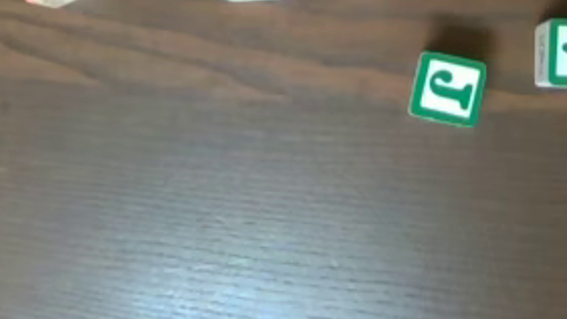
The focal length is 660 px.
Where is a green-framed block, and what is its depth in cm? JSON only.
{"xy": [450, 77], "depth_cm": 29.9}
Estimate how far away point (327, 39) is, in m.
0.340
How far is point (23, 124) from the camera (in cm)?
36.7
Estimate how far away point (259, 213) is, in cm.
34.2
